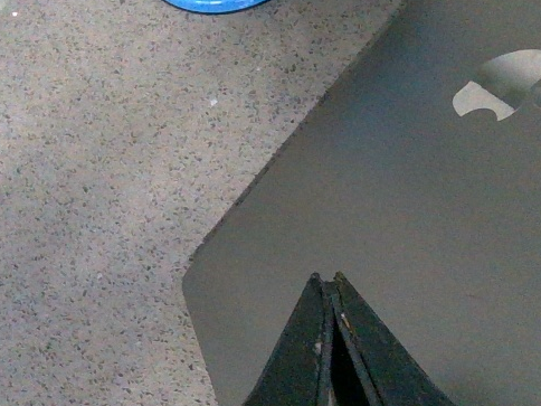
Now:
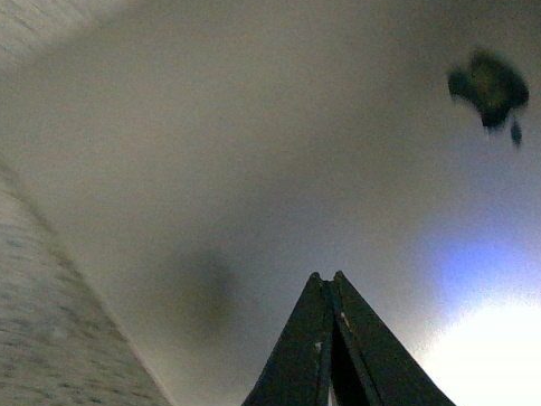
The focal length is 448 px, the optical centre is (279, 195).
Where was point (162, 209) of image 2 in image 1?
hidden
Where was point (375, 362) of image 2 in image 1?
on the gripper
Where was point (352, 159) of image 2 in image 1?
[419, 262]
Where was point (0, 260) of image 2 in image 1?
[210, 379]
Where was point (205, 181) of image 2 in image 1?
hidden
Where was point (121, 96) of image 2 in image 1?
[249, 255]
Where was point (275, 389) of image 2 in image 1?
on the gripper
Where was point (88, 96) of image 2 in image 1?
[230, 260]
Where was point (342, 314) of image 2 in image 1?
on the gripper
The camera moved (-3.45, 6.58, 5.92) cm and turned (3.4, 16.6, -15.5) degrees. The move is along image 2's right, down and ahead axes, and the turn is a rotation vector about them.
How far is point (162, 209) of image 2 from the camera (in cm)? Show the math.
In image 1: hidden, so can't triangulate
Estimated depth: about 14.7 cm
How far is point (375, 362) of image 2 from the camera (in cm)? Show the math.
In image 1: it moves with the camera, so can't triangulate
Estimated depth: about 7.1 cm
